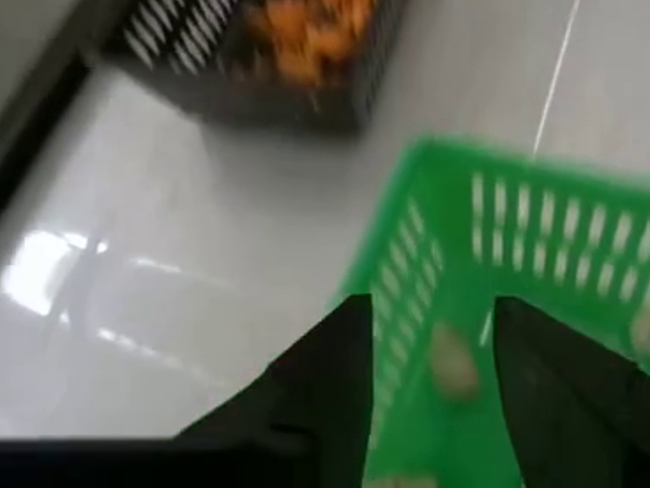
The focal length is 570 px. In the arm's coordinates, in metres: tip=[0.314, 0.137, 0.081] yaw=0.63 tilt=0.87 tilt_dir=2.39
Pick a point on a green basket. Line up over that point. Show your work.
Green basket: at (497, 225)
Spot straight below the gripper: (470, 401)
Gap right in the picture ~ 0.013 m
Gap up in the picture ~ 0.047 m
Picture right, in the arm's axes = (cos(yaw), sin(yaw)) = (cos(0.63), sin(0.63)) = (0.808, 0.589)
Picture up, in the arm's axes = (-sin(yaw), cos(yaw)) = (-0.589, 0.808)
Move = gap right * picture right + gap up * picture up = 0.013 * (0.808, 0.589) + 0.047 * (-0.589, 0.808) = (-0.017, 0.046) m
Target = tip + move = (0.314, 0.137) + (-0.017, 0.046) = (0.297, 0.183) m
Distance to move = sqrt((-0.017)**2 + 0.046**2) = 0.049 m
Lined up already (within 0.02 m)? 0.049 >= 0.02, so no
